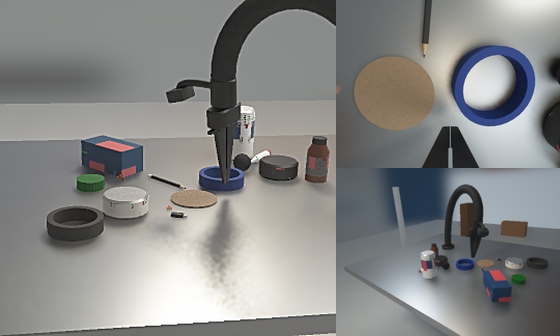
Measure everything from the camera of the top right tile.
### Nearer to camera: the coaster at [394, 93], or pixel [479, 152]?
That would be the coaster at [394, 93].

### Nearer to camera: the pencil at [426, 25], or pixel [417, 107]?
That would be the pencil at [426, 25].

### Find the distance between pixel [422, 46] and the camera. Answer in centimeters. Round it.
Depth: 17 cm.

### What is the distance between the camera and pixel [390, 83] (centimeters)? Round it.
Roughly 18 cm from the viewpoint.

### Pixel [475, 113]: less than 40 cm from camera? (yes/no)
yes

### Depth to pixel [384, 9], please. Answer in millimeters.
160 mm or so.

